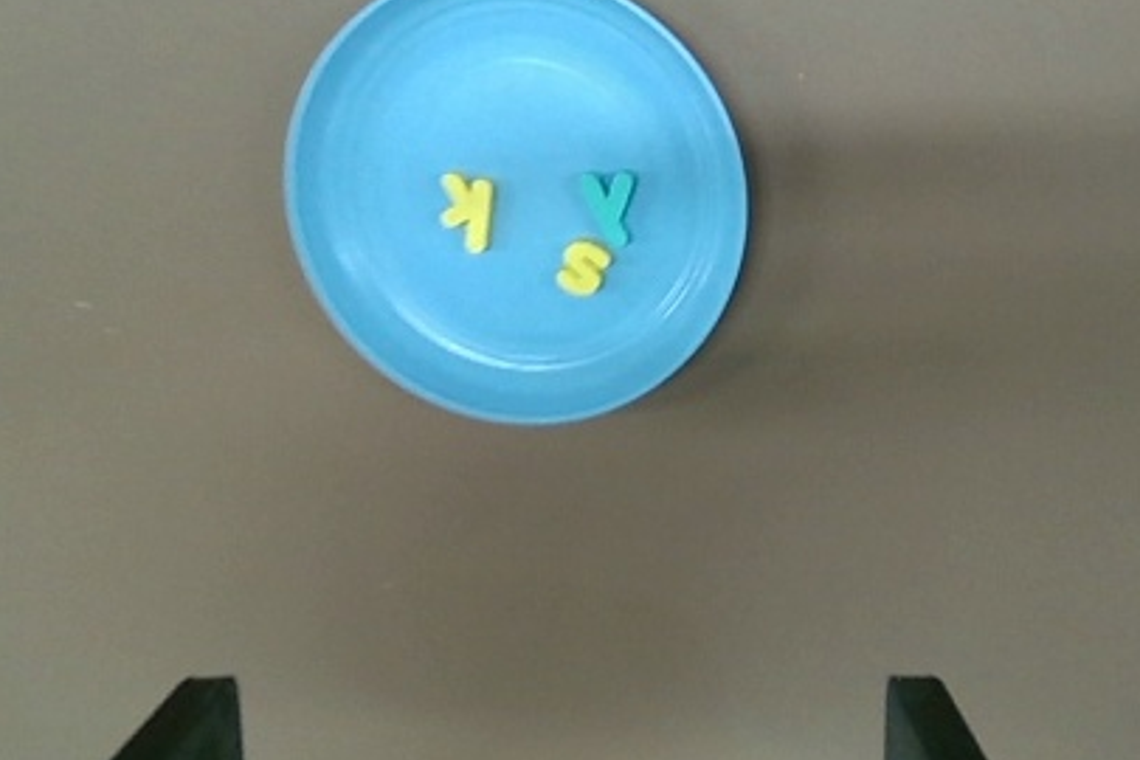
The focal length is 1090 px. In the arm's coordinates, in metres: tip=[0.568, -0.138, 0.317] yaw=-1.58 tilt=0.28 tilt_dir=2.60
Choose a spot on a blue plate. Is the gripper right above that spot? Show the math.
Blue plate: at (524, 80)
Where the gripper would land: (718, 197)
Error right in the picture ≈ -0.082 m
Error up in the picture ≈ 0.045 m
Picture right, in the arm's axes = (cos(yaw), sin(yaw)) = (cos(-1.58), sin(-1.58)) = (-0.009, -1.000)
Picture up, in the arm's axes = (-sin(yaw), cos(yaw)) = (1.000, -0.009)
Move = error right · picture right + error up · picture up = -0.082 · (-0.009, -1.000) + 0.045 · (1.000, -0.009) = (0.046, 0.082) m
Target = tip + move = (0.568, -0.138) + (0.046, 0.082) = (0.614, -0.056) m
Distance to move = √(0.046² + 0.082²) = 0.094 m
Lined up (within 0.02 m)? 0.094 ≥ 0.02, so no
